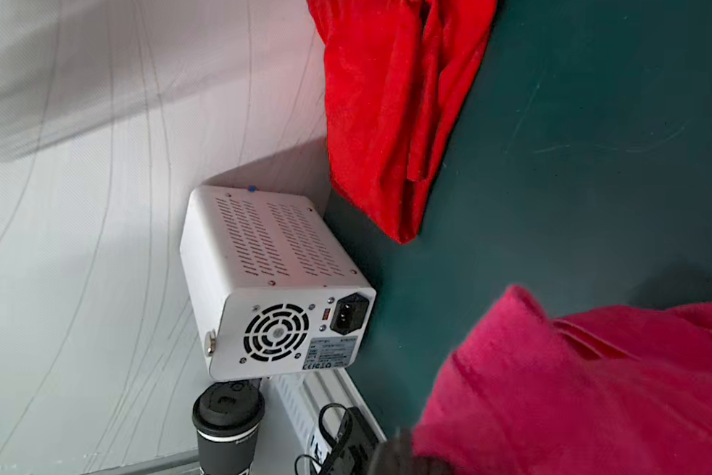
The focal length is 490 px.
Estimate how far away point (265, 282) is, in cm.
42.2
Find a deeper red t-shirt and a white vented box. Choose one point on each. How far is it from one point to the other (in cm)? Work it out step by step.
Deeper red t-shirt: at (398, 87), depth ≈ 40.3 cm
White vented box: at (278, 283), depth ≈ 42.7 cm
Difference in the image plane ≈ 18.7 cm
Depth difference = 42.7 - 40.3 = 2.4 cm
Total distance = √(difference in the image plane² + depth difference²) = √(18.7² + 2.4²) = 18.9 cm
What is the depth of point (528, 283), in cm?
33.9
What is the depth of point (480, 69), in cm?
39.3
